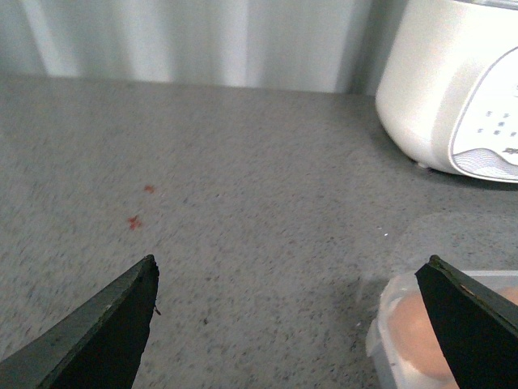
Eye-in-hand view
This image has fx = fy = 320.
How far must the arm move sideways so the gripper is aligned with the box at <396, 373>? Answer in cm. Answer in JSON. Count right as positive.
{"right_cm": 5.7}

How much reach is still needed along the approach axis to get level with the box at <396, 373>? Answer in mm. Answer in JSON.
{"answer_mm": 14}

